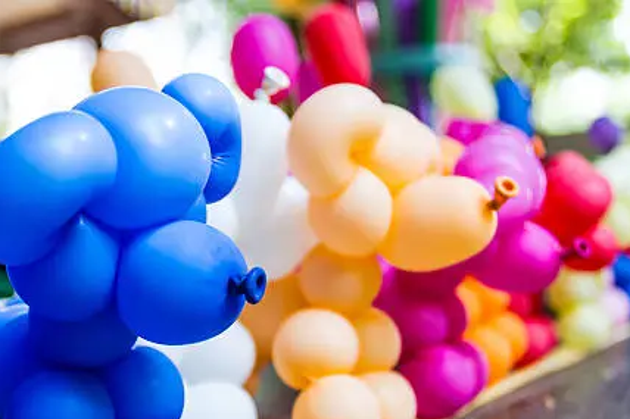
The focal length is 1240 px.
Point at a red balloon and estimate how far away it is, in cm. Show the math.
Location: (573, 197)
Opposite edges: (568, 244), (577, 153)
Span in pixels = sqrt((577 - 568)^2 + (244 - 153)^2) = 91 px
Real span: about 7.8 cm
Depth = focal length * real span / span in pixels = 1240 * 7.8 / 91 = 106.3 cm
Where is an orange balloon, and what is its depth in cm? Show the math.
Location: (439, 224)
Opposite edges: (381, 253), (489, 197)
Span in pixels = sqrt((489 - 381)^2 + (253 - 197)^2) = 122 px
Real span: about 8.7 cm
Depth = focal length * real span / span in pixels = 1240 * 8.7 / 122 = 88.4 cm
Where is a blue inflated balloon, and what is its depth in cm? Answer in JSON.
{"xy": [37, 185], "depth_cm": 69.0}
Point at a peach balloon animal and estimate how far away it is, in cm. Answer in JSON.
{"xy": [346, 275], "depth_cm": 94.8}
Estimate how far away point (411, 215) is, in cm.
90.6
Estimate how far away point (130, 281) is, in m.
0.74
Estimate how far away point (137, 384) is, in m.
0.81
